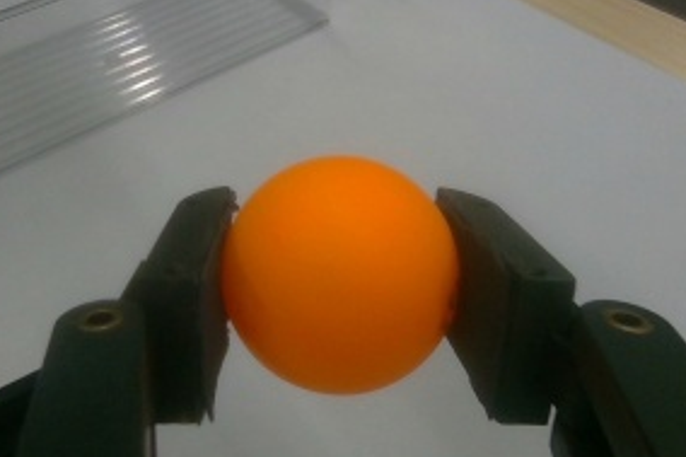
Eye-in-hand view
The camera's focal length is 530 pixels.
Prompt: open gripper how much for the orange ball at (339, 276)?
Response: Roughly 3.6cm

